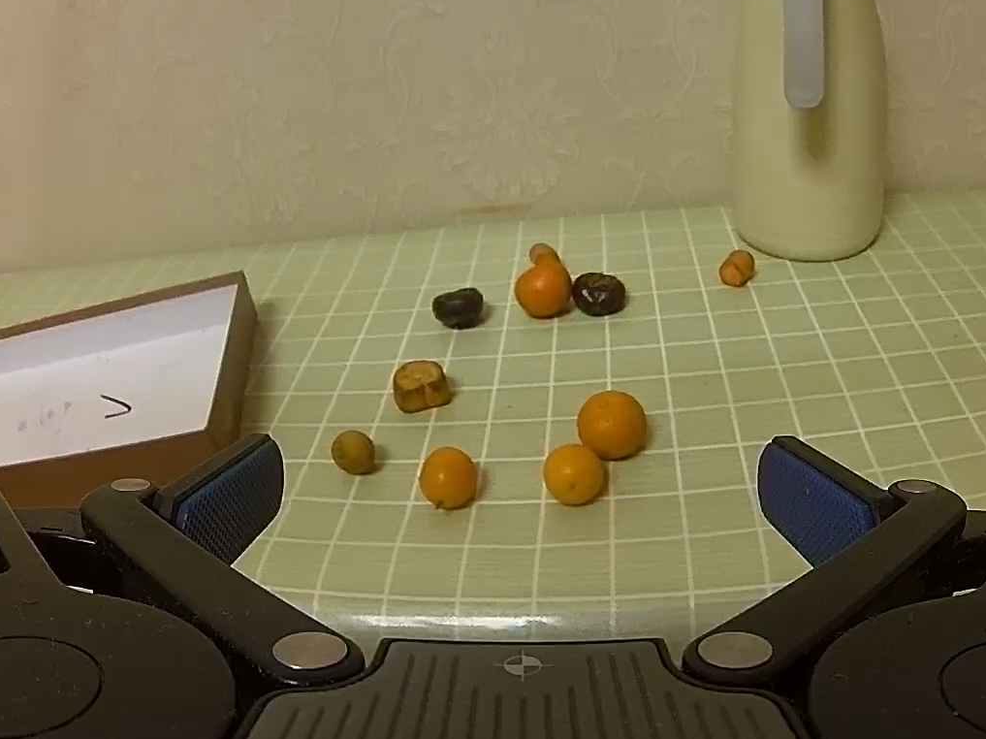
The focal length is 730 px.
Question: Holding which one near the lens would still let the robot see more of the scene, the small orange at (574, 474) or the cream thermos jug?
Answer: The small orange

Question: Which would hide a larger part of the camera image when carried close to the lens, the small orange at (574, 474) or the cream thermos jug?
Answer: The cream thermos jug

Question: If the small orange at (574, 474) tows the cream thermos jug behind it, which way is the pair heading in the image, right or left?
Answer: Left

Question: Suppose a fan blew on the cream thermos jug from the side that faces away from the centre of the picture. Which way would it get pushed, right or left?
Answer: Left

